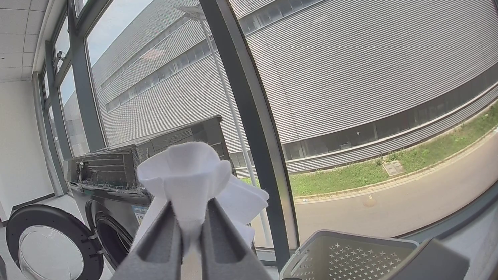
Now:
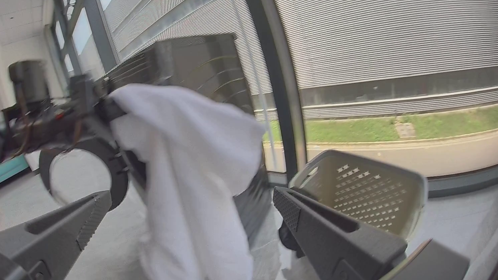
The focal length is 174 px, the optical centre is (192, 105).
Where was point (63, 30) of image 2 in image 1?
[50, 81]
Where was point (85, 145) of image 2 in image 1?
[57, 223]
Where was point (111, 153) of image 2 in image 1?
[85, 235]
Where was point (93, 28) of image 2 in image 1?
[77, 85]
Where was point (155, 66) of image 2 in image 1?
[131, 171]
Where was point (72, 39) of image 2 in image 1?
[59, 90]
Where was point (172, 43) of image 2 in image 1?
[150, 147]
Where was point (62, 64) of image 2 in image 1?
[44, 113]
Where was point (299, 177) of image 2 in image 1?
[290, 264]
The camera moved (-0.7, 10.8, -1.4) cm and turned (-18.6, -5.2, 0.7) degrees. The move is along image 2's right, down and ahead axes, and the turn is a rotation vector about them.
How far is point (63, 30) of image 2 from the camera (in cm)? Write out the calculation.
In image 1: (50, 81)
Lens distortion: too large to triangulate
Depth by eye ~ 244.9 cm
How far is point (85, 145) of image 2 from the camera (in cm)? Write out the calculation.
In image 1: (57, 223)
Lens distortion: too large to triangulate
Depth by eye ~ 68.6 cm
